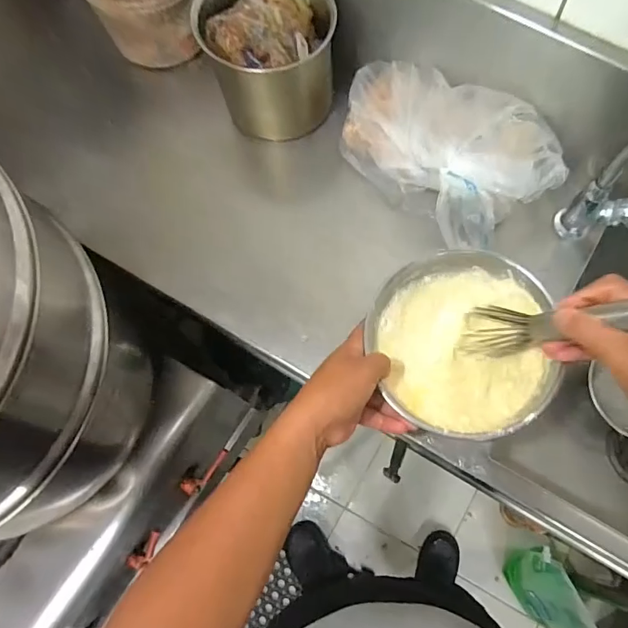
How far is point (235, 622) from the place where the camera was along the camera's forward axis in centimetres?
29.3

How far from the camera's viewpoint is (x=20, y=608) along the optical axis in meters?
0.601

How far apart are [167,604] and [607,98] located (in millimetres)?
641

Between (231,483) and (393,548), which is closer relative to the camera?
(231,483)

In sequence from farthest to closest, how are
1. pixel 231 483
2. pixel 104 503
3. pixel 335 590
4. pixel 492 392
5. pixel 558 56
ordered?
pixel 335 590 > pixel 104 503 > pixel 558 56 > pixel 492 392 > pixel 231 483

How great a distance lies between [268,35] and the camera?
0.537m

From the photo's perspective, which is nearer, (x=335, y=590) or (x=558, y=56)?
(x=558, y=56)

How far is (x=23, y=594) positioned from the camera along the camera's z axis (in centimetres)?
60.5

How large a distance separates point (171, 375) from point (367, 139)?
1.312 ft

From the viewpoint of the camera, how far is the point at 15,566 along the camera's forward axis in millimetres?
605

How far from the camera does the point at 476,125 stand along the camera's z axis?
0.490m

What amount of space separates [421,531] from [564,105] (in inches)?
42.06

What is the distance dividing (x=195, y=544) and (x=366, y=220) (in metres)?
0.441

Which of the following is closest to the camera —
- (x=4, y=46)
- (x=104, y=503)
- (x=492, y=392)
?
(x=492, y=392)

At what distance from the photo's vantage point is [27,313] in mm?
378

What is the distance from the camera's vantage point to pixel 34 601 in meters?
0.605

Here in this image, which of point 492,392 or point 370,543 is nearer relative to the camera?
point 492,392

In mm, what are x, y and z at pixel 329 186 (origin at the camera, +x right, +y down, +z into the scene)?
(26, -169, 654)

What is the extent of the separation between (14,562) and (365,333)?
0.566m

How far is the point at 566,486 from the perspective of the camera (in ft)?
2.084

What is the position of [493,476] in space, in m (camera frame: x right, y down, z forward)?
(0.194, 0.176, 0.449)

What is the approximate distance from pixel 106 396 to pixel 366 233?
390 millimetres

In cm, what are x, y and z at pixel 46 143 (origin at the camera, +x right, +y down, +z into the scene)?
(-38.8, -24.3, 76.5)
